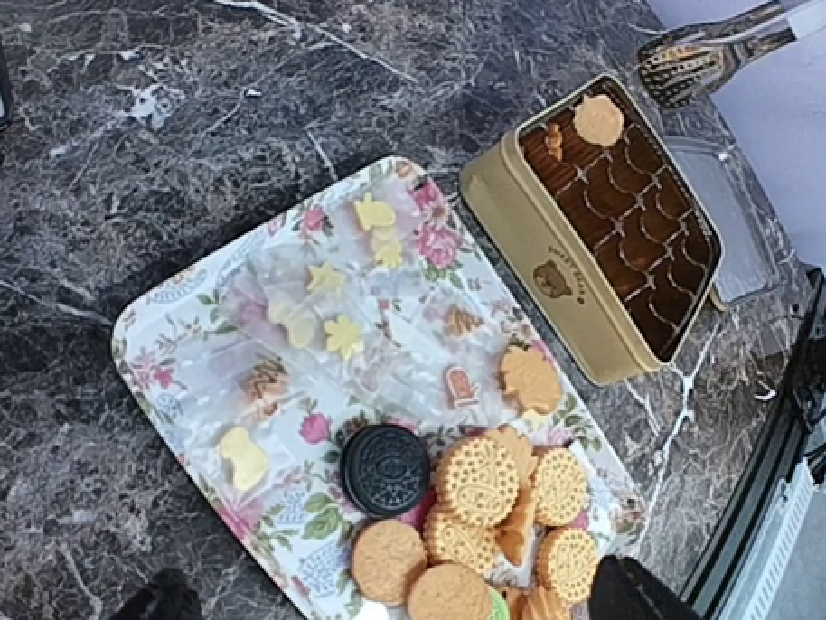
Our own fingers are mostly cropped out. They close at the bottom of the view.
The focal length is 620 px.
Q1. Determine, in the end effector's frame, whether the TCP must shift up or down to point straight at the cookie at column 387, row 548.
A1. down

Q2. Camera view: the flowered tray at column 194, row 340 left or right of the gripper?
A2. left

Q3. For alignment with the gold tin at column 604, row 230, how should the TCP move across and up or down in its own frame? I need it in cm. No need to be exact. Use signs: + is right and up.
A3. (+14, -5)

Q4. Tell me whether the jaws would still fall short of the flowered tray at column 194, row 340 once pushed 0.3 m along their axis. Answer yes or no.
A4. No

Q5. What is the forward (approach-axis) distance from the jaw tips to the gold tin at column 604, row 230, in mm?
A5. 308

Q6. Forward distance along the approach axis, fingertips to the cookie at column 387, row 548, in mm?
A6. 136

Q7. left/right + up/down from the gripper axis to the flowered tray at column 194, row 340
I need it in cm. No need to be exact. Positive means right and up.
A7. (-9, -5)

